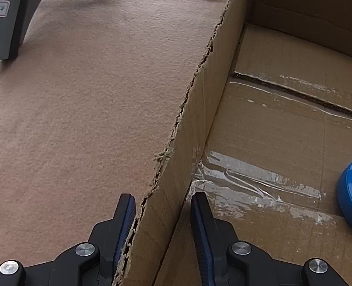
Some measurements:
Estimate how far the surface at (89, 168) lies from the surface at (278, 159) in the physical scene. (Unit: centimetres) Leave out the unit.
11.4

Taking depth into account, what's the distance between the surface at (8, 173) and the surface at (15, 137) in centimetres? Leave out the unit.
3.0

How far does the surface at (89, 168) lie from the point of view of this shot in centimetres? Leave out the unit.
14.9

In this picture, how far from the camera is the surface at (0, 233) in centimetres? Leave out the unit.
12.5

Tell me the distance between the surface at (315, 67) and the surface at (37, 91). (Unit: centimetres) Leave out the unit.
23.1

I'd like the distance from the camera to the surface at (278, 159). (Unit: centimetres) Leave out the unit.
14.5

